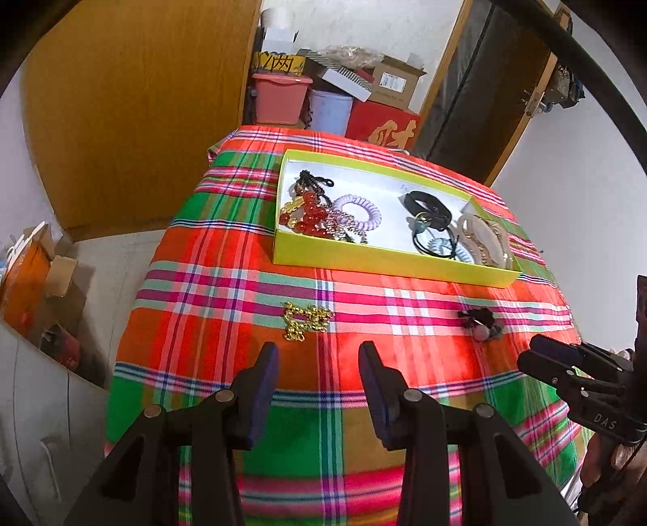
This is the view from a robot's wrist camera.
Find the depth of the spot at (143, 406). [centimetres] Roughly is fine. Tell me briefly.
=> Looking through the camera, the spot at (143, 406) is about 11 cm away.
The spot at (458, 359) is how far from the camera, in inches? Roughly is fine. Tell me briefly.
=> In camera coordinates, the spot at (458, 359) has a depth of 7 in.
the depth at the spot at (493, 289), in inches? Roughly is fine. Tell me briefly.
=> In this image, the depth of the spot at (493, 289) is roughly 10 in.
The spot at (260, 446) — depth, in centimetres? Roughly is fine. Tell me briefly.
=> Looking through the camera, the spot at (260, 446) is about 11 cm away.
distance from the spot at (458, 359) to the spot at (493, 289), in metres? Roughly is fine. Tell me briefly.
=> distance from the spot at (458, 359) to the spot at (493, 289) is roughly 0.13 m
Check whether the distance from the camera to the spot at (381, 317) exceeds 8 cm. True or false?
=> True.
